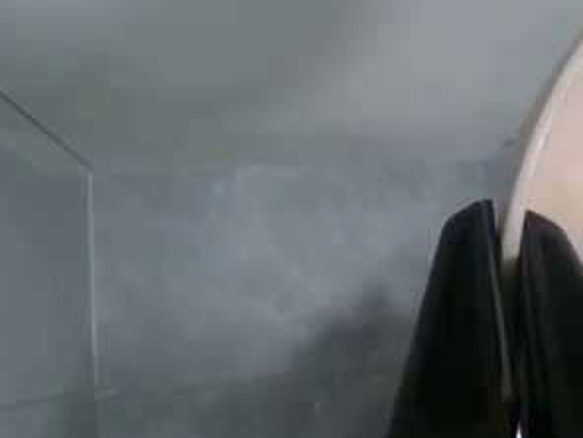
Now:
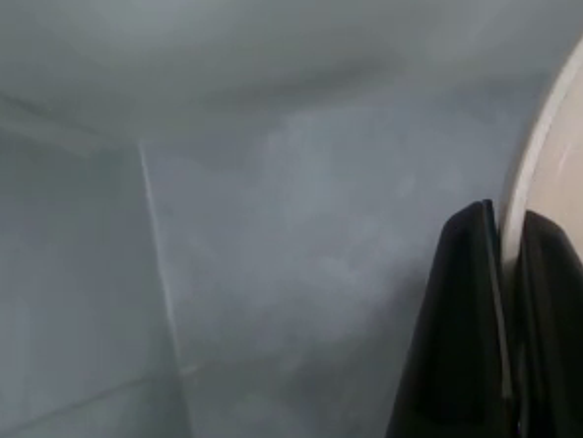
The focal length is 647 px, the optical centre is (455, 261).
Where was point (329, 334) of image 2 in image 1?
[250, 370]
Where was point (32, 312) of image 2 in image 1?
out of view
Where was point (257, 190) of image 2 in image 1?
[198, 229]
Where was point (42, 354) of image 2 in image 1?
out of view
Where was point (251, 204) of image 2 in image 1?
[190, 241]
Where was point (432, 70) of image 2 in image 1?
[380, 143]
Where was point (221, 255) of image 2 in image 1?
[154, 286]
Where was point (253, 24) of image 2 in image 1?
[260, 86]
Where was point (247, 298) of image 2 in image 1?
[174, 330]
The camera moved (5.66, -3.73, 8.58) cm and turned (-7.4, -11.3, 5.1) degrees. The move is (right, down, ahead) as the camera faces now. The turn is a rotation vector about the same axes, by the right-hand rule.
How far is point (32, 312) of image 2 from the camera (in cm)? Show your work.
Same point in image 1: out of view, so can't triangulate
Estimated depth ≈ 44.6 cm
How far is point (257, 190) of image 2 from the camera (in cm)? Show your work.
Same point in image 1: (198, 229)
Lens distortion: small
With the camera's turn undone = (198, 229) rotated by (7.4, 11.3, -5.1) degrees = (329, 165)
Disparity in x = 329 - 257 = 72 px
Pixels from centre = 329 - 455 = -126 px
Depth = (focal length × move right - pixels from centre × move ahead) / disparity = (647 × 5.66 - (-126) × 8.58) / 72 = (3662.02 - (-1081.08)) / 72 = 4743.1 / 72 = 65.9 cm
